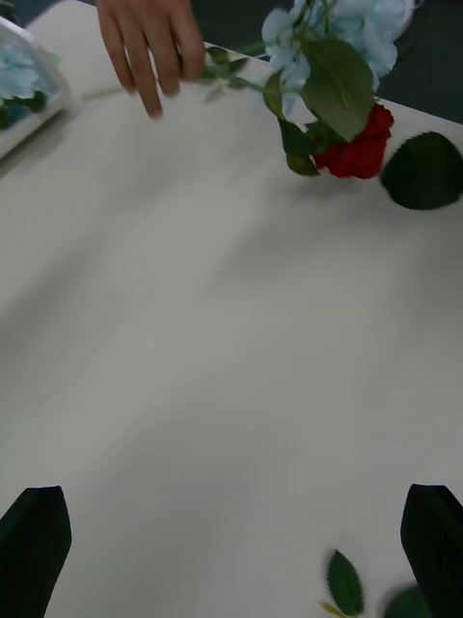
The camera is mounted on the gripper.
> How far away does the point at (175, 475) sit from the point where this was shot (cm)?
Approx. 38.4 cm.
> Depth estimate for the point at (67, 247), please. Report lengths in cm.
Approx. 56.9 cm.
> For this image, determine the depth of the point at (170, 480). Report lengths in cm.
Approx. 38.4 cm.
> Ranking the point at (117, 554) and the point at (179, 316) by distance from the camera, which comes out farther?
The point at (179, 316).
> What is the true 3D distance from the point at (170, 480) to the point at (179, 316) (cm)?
Approx. 18.4 cm.
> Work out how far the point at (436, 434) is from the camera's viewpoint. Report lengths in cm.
Approx. 34.0 cm.
